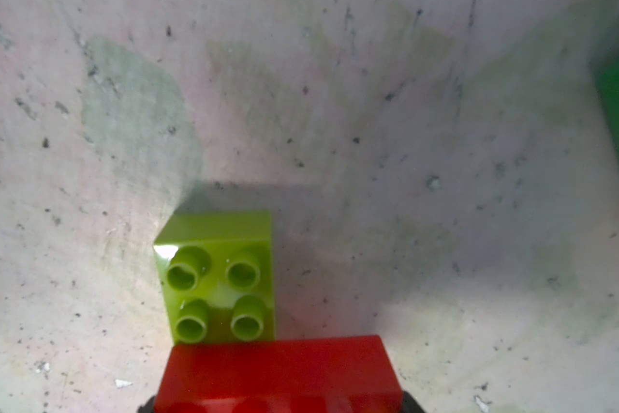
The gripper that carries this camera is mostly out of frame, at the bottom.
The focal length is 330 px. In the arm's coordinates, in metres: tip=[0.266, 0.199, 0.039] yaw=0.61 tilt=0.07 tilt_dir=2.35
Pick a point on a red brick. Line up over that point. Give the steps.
Red brick: pixel (279, 367)
Where the gripper would land: (273, 406)
Offset right in the image ≈ 0.001 m
Offset up in the image ≈ 0.017 m
Image right, in the arm's axes = (cos(yaw), sin(yaw)) = (cos(0.61), sin(0.61)) = (0.820, 0.573)
Image up, in the arm's axes = (-sin(yaw), cos(yaw)) = (-0.573, 0.820)
Move = offset right × image right + offset up × image up = 0.001 × (0.820, 0.573) + 0.017 × (-0.573, 0.820) = (-0.009, 0.015) m
New position = tip + move = (0.266, 0.199) + (-0.009, 0.015) = (0.257, 0.214) m
Distance to move = √((-0.009)² + 0.015²) = 0.017 m
Lined up before moving (within 0.02 m)? 0.017 < 0.02, so yes
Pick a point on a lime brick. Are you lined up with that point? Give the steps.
Lime brick: pixel (219, 271)
Where the gripper would land: (273, 406)
Offset right in the image ≈ -0.014 m
Offset up in the image ≈ 0.039 m
Image right, in the arm's axes = (cos(yaw), sin(yaw)) = (cos(0.61), sin(0.61)) = (0.820, 0.573)
Image up, in the arm's axes = (-sin(yaw), cos(yaw)) = (-0.573, 0.820)
Move = offset right × image right + offset up × image up = -0.014 × (0.820, 0.573) + 0.039 × (-0.573, 0.820) = (-0.034, 0.024) m
New position = tip + move = (0.266, 0.199) + (-0.034, 0.024) = (0.232, 0.223) m
Distance to move = √((-0.034)² + 0.024²) = 0.042 m
Lined up (within 0.02 m)? 0.042 ≥ 0.02, so no
